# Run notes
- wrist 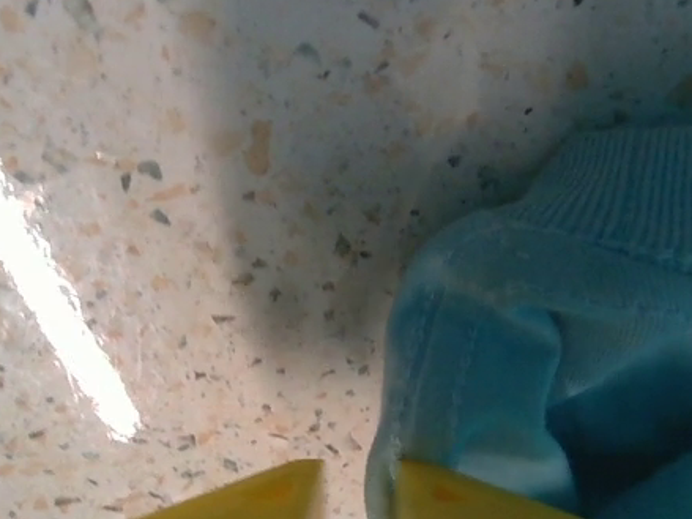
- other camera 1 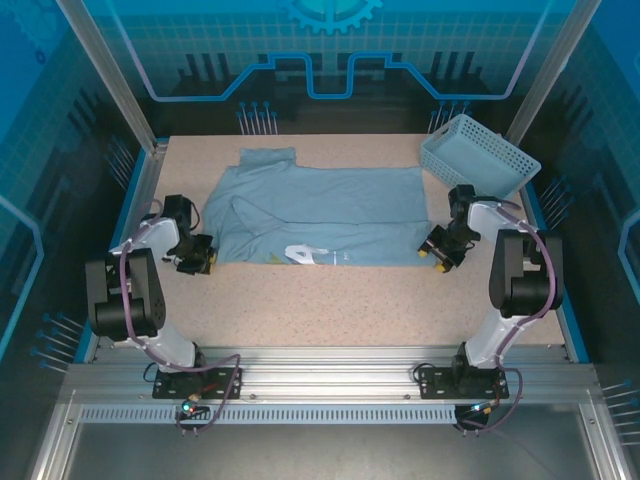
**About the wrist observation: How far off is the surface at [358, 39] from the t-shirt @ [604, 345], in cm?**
Around 5.2 cm.

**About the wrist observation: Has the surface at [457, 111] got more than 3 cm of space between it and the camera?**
Yes.

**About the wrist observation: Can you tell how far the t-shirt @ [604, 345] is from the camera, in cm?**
Around 8.2 cm.

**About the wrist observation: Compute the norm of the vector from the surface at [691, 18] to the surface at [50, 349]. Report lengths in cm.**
Around 10.4 cm.

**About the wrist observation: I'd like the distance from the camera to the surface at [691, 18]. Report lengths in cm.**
Around 8.1 cm.

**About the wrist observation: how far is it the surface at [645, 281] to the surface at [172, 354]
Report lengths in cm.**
Around 7.1 cm.

